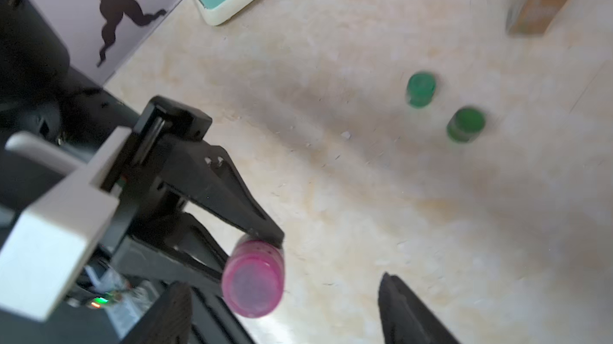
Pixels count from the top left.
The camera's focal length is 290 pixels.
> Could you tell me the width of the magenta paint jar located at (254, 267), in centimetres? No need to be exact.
roughly 3 cm
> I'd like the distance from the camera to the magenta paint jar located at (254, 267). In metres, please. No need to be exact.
roughly 0.15 m
